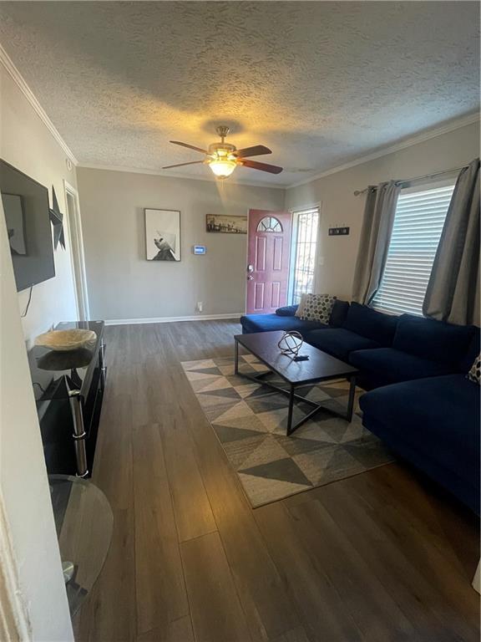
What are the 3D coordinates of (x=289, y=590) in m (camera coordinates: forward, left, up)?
(1.25, -0.21, -1.16)

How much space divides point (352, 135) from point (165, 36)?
2.16m

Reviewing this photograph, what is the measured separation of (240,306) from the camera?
5824mm

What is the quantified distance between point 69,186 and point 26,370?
13.6ft

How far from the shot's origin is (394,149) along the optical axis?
130 inches

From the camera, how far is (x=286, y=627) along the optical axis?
1128mm

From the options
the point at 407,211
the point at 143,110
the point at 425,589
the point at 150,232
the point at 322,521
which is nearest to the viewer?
the point at 425,589

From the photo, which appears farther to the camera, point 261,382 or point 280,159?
point 280,159

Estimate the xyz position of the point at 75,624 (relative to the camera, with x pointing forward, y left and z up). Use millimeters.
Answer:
(1115, 637, -1168)

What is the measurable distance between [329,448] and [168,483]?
115cm

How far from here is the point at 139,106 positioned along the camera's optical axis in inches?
98.7

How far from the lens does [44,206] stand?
2.31m

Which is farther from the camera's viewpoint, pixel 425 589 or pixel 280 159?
pixel 280 159

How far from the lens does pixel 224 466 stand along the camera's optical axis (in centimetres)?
194

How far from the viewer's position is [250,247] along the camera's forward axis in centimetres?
526

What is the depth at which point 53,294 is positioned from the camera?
2820 mm

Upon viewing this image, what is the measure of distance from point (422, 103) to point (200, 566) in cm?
350

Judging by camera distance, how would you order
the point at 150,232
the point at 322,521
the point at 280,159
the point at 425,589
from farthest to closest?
1. the point at 150,232
2. the point at 280,159
3. the point at 322,521
4. the point at 425,589

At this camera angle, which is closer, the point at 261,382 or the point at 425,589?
the point at 425,589

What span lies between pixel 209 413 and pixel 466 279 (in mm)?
2568

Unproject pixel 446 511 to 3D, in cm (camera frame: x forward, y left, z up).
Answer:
(163, -116, -107)

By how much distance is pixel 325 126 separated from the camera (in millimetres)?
2859

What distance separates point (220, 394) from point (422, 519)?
178cm
